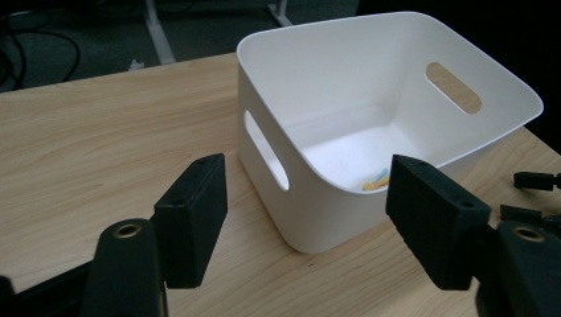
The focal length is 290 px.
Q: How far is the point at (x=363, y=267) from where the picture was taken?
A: Maybe 11.9 inches.
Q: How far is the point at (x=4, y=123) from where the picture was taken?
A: Maybe 13.1 inches.
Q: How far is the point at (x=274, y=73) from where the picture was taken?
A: Maybe 12.0 inches.
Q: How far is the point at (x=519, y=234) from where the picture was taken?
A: Maybe 2.5 inches.
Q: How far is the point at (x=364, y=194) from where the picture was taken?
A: Maybe 7.0 inches.
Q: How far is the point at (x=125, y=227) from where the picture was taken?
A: Maybe 2.7 inches.
